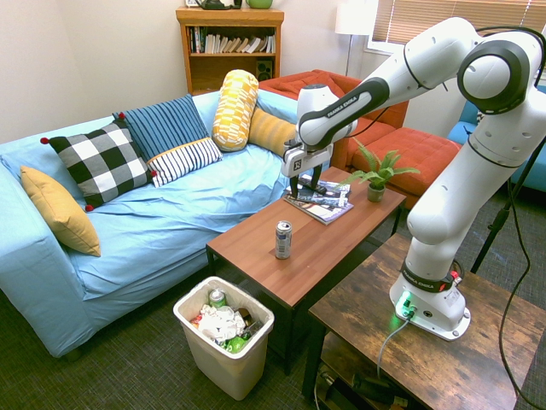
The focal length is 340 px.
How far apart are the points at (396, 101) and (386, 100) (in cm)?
2.8
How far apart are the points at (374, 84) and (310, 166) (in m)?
0.376
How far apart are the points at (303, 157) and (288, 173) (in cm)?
6.8
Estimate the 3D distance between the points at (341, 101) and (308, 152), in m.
0.256
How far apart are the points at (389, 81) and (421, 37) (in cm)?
9.6
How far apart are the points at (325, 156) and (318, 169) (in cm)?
4.7
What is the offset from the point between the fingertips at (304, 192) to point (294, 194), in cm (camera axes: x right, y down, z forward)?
-3.4, 0.7, -3.8
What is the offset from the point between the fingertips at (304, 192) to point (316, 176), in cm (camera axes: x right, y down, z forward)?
4.1, -5.3, -1.3
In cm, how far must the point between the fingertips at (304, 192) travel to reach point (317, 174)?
7.4
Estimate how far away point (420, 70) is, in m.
0.669
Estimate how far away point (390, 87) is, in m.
0.710
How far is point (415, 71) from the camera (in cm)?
67.4
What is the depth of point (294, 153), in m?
0.980
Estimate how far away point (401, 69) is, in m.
0.693
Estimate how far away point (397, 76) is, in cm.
70.0
